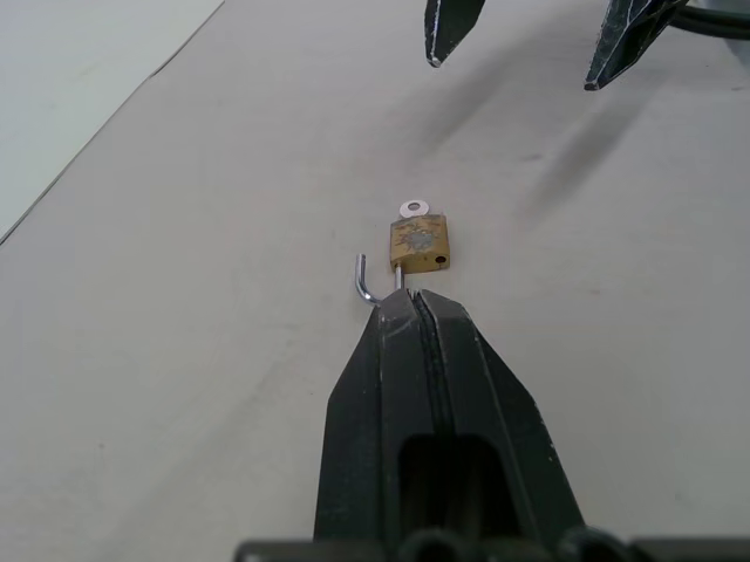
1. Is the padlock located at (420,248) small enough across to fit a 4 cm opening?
Yes.
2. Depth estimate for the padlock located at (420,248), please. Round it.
That's 0.17 m.
